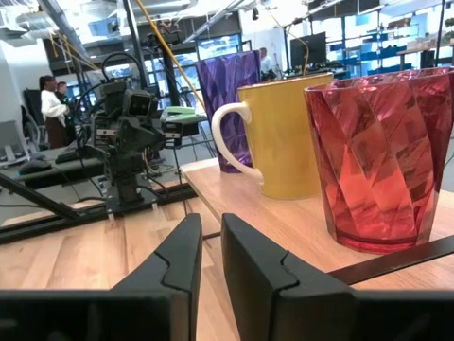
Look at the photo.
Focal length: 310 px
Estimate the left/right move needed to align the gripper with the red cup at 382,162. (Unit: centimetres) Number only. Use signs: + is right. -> 10.6
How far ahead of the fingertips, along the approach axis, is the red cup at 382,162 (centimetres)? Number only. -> 7.5
